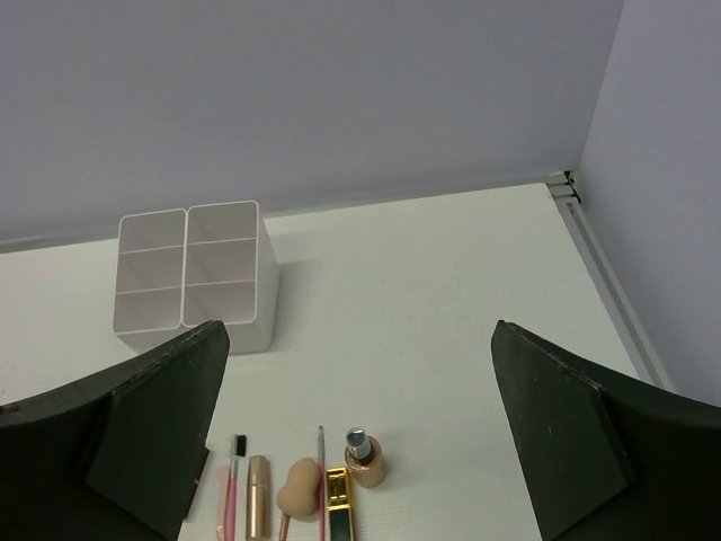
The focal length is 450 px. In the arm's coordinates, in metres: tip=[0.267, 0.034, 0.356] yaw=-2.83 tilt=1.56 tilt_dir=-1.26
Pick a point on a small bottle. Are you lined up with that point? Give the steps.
Small bottle: at (364, 453)
Where the gripper would land if lowered straight down: (414, 534)
Error right in the image ≈ -0.038 m
Error up in the image ≈ 0.053 m
Image right, in the arm's axes = (cos(yaw), sin(yaw)) = (cos(-2.83), sin(-2.83)) = (-0.952, -0.307)
Image up, in the arm's axes = (-sin(yaw), cos(yaw)) = (0.307, -0.952)
Move = error right × image right + error up × image up = -0.038 × (-0.952, -0.307) + 0.053 × (0.307, -0.952) = (0.052, -0.039) m
Target = tip + move = (0.267, 0.034) + (0.052, -0.039) = (0.319, -0.005) m
Length of the move = √(0.052² + (-0.039)²) = 0.065 m
Lined up (within 0.02 m)? 0.065 ≥ 0.02, so no
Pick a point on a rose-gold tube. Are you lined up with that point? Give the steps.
Rose-gold tube: at (259, 472)
Where the gripper would land if lowered straight down: (414, 534)
Error right in the image ≈ -0.157 m
Error up in the image ≈ 0.057 m
Image right, in the arm's axes = (cos(yaw), sin(yaw)) = (cos(-2.83), sin(-2.83)) = (-0.952, -0.307)
Image up, in the arm's axes = (-sin(yaw), cos(yaw)) = (0.307, -0.952)
Move = error right × image right + error up × image up = -0.157 × (-0.952, -0.307) + 0.057 × (0.307, -0.952) = (0.167, -0.006) m
Target = tip + move = (0.267, 0.034) + (0.167, -0.006) = (0.434, 0.028) m
Length of the move = √(0.167² + (-0.006)²) = 0.167 m
Lined up (within 0.02 m)? 0.167 ≥ 0.02, so no
